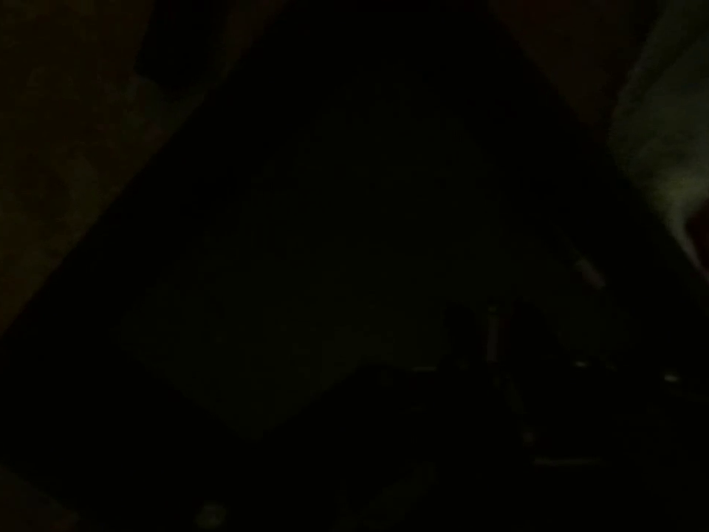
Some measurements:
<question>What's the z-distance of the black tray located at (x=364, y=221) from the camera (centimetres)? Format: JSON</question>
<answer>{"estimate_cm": 18.0}</answer>
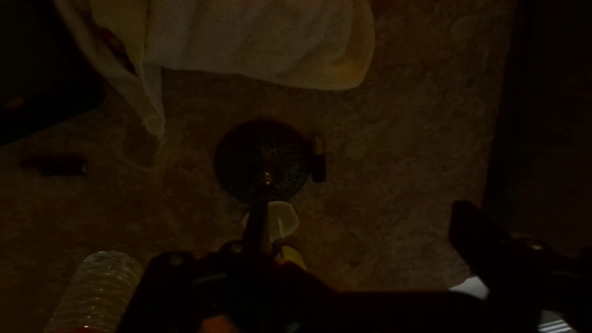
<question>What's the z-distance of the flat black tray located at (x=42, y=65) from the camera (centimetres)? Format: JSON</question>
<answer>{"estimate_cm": 25.7}</answer>
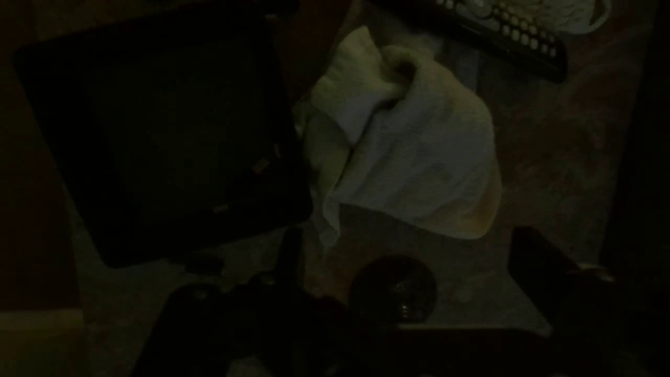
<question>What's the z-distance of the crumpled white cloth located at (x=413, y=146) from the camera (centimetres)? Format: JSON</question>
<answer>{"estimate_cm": 30.8}</answer>
